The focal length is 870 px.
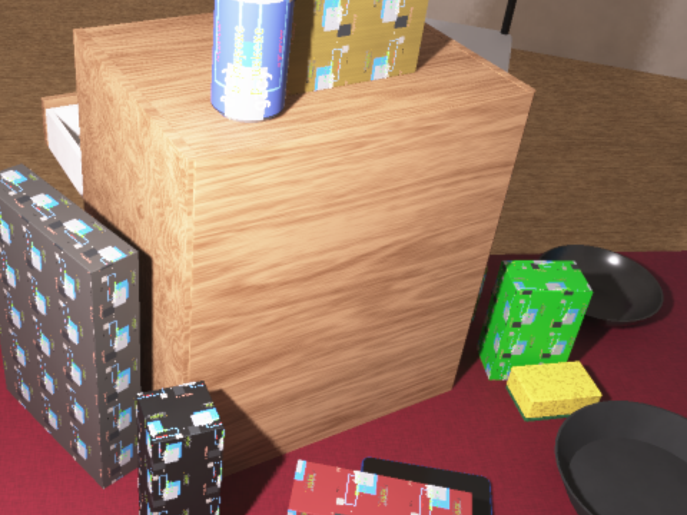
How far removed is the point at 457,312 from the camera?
1108 millimetres

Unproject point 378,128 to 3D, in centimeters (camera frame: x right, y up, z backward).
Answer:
(3.4, 12.5, -85.0)

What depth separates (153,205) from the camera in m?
0.85

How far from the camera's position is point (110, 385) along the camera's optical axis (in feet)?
3.00

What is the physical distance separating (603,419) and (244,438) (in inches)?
18.74

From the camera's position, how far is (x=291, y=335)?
0.95m

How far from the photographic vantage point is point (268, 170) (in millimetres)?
803

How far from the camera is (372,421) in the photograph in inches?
44.93

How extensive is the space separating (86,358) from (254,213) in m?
0.24

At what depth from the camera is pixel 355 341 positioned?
1.02m

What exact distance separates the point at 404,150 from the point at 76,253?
340 mm

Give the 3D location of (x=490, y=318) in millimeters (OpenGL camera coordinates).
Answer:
(203, -84, -1232)

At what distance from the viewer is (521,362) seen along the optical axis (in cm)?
122.2

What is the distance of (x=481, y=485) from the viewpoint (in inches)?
42.08

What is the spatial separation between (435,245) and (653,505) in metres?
0.42

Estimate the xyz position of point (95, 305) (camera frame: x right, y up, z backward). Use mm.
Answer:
(-241, -47, -836)

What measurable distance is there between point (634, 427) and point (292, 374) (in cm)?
47.9
